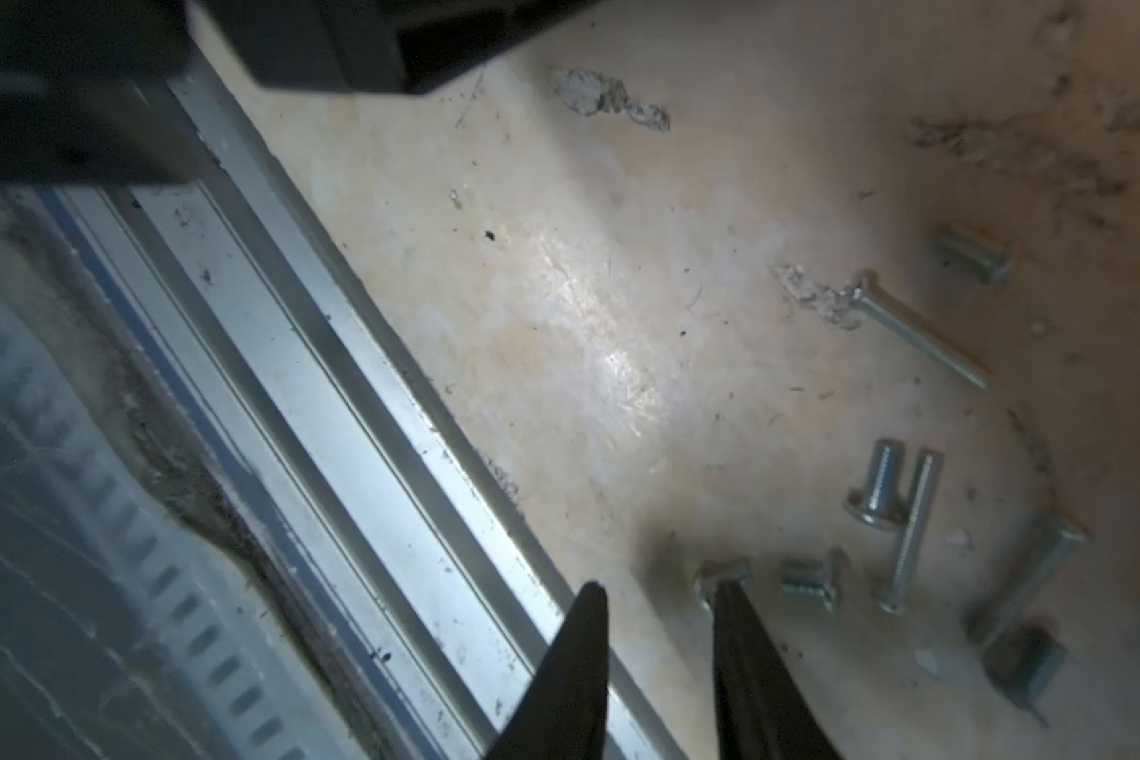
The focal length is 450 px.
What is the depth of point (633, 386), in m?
0.106
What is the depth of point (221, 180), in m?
0.125
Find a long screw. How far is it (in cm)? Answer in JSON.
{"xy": [890, 595], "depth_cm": 9.9}
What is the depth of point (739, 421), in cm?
10.1
